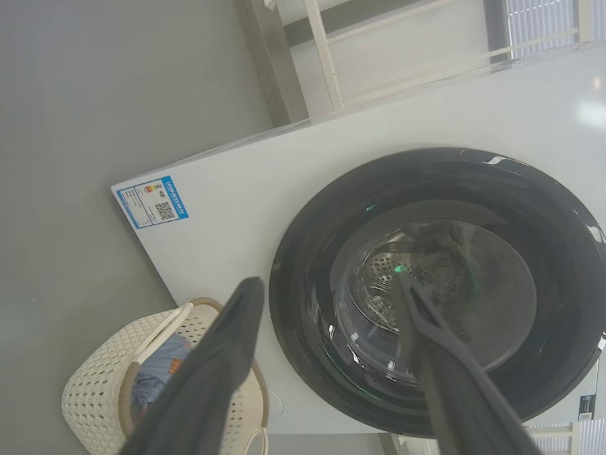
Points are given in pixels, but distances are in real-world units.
### Distance of pixel column 586, row 290 relative to pixel column 394, row 25? Tell me briefly.
Approximately 118.5 cm.

### What depth would a depth sensor at the camera report for pixel column 394, row 25? Tell me briefly.
Close to 122.8 cm.

### please estimate depth for pixel column 157, row 276
Tell me briefly.
I'd say 62.2 cm.

### which is nearer, pixel column 389, row 258 or pixel column 457, row 383
Tell me briefly.
Pixel column 457, row 383 is closer to the camera.

### how far away is pixel column 64, row 44 from the camera in this shot
Tell me briefly.
The camera is 55.8 cm from pixel column 64, row 44.

